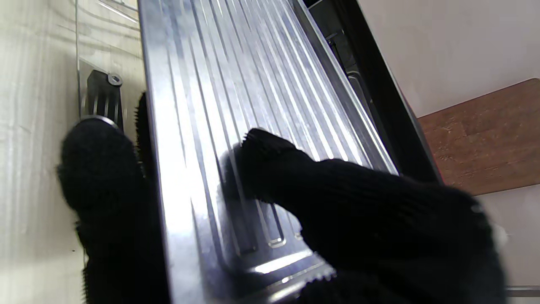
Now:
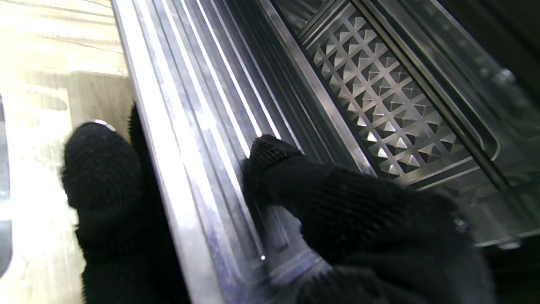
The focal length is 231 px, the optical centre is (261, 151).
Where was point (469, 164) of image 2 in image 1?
hidden
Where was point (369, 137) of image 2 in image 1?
hidden
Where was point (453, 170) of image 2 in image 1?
hidden
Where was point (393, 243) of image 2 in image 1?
on the gripper
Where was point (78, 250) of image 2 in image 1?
hidden
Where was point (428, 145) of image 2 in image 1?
hidden
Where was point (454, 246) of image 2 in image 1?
on the gripper
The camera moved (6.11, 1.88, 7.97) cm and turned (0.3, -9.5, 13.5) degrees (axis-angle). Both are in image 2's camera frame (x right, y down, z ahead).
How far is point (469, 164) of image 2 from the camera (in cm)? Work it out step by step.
Same point in image 1: hidden, so can't triangulate
Depth by eye ~ 19.7 cm
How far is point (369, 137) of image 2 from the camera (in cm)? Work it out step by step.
Same point in image 1: hidden, so can't triangulate
Depth by eye ~ 25.4 cm
